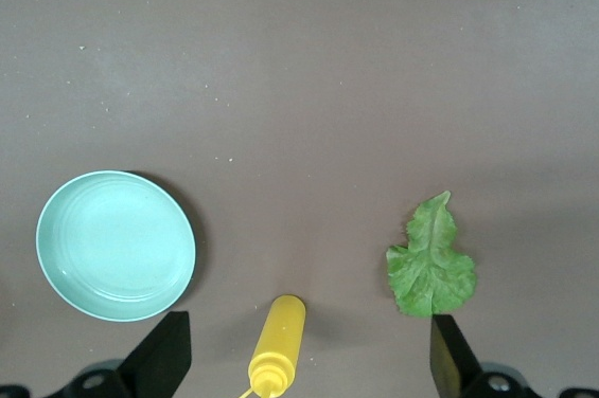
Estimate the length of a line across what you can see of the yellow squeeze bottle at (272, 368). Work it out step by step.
Physical span ≈ 5.0 cm
Edge pixels: (251, 357), (294, 379)
Span in the image = √((294 − 251)² + (379 − 357)²) = 48 px
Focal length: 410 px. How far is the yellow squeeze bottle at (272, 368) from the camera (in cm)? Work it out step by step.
Distance = focal length × physical span ÷ span in the image = 410 × 5.0 ÷ 48 = 42.7 cm
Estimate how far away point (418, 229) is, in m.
0.53
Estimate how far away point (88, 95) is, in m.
0.51
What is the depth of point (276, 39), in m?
0.49
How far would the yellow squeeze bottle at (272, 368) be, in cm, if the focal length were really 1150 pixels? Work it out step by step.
Distance = focal length × physical span ÷ span in the image = 1150 × 5.0 ÷ 48 = 119.8 cm
